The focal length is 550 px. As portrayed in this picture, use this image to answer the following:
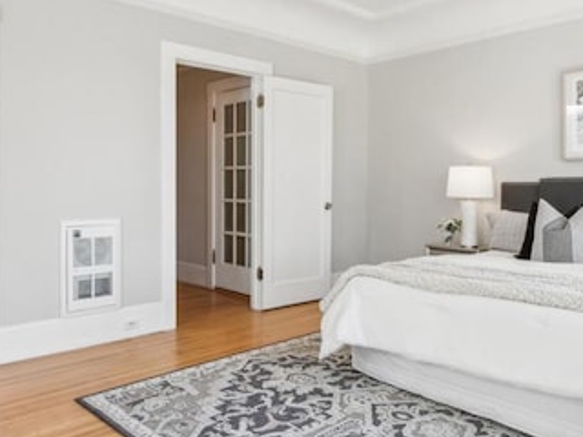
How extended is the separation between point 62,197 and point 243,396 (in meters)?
1.86

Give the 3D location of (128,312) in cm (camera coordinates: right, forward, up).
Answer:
(-119, 410, -68)

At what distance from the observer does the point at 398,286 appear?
117 inches

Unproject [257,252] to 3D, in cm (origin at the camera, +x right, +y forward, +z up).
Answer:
(-30, 495, -30)

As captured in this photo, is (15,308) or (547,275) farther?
(15,308)

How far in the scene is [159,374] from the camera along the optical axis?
332 centimetres

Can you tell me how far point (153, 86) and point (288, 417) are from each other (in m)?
2.63

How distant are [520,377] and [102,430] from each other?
6.22ft

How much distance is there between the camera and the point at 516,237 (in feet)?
14.0

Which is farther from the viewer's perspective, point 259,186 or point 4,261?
point 259,186

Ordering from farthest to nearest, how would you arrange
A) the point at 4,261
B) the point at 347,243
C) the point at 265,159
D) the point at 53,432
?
the point at 347,243
the point at 265,159
the point at 4,261
the point at 53,432

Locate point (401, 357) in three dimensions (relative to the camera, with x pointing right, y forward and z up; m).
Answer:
(0.60, 3.01, -0.76)

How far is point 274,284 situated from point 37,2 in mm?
2886

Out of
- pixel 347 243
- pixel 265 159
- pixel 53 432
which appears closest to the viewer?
pixel 53 432

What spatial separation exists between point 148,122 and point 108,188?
0.57m

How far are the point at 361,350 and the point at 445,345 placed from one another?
26.5 inches

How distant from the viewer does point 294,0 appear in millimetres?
4801

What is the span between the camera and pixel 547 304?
7.93 feet

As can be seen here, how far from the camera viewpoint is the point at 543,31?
4.42m

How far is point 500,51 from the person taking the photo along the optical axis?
185 inches

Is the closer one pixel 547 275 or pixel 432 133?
pixel 547 275

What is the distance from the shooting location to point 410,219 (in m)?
5.51

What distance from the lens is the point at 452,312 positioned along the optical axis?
2688mm
